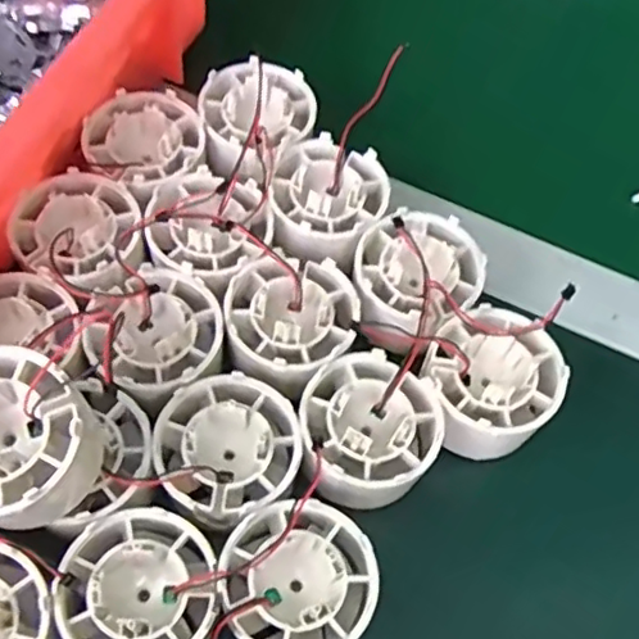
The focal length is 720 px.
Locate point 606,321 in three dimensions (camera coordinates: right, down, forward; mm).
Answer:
(130, 2, 334)

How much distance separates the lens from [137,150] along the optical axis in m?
0.333

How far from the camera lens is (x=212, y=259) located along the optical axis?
292 millimetres

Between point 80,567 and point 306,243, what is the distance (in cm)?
15.4

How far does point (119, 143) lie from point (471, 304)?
0.168 m

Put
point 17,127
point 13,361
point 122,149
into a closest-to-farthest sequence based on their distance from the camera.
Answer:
1. point 13,361
2. point 17,127
3. point 122,149

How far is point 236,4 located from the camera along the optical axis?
78.0cm

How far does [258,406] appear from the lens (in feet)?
0.871

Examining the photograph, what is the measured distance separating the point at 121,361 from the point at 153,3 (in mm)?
155

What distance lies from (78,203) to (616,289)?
0.804ft

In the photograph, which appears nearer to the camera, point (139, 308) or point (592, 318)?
point (139, 308)

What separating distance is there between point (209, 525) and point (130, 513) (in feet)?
0.100

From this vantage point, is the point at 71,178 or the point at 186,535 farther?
the point at 71,178

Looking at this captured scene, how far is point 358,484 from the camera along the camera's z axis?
24.9cm

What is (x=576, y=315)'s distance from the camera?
0.331m

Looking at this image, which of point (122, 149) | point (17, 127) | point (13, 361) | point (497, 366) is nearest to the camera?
point (13, 361)

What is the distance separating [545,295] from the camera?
0.335m

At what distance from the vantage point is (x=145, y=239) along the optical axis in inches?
11.55

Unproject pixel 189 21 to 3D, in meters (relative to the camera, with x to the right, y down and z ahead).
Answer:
(-0.064, -0.144, 0.367)

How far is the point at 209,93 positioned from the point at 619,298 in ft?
0.690

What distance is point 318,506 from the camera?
239 mm

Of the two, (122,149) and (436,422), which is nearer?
(436,422)

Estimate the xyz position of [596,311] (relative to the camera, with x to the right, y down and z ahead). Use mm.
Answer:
(126, -3, 335)
